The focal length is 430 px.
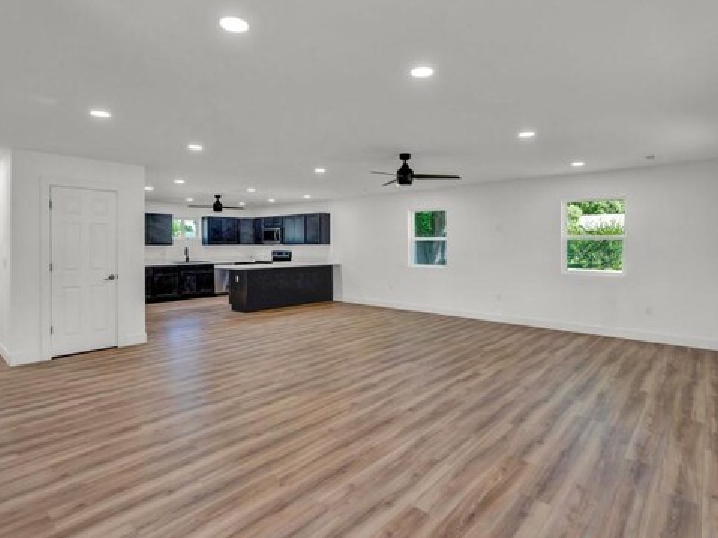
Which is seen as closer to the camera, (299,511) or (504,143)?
(299,511)

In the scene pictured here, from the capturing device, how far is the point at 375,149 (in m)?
4.75

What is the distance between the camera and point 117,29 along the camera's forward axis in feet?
6.78

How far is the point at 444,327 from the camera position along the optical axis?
6.92 meters

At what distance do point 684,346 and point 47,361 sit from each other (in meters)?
7.75

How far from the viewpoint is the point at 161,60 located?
7.99ft

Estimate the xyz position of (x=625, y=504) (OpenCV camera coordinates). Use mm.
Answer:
(1399, 1227, 2317)

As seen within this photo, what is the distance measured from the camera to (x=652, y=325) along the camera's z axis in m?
5.84

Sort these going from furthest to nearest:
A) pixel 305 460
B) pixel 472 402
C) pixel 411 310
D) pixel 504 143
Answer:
pixel 411 310 > pixel 504 143 > pixel 472 402 > pixel 305 460

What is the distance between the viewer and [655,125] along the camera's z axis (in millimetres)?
3768

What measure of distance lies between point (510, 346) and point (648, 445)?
105 inches

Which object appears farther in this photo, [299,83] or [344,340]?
[344,340]

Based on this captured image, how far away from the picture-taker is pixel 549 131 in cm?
398

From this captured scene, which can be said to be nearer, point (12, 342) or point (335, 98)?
point (335, 98)

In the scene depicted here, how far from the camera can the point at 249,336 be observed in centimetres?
629

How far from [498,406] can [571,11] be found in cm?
287

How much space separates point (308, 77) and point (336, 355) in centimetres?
337

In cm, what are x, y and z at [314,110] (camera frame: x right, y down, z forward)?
(-36, -127, 335)

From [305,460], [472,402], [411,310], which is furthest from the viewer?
[411,310]

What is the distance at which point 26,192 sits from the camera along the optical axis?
188 inches

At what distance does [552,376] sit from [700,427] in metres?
1.31

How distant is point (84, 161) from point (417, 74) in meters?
4.53

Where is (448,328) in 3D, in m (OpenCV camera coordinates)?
(1.41, 0.93, 6.80)
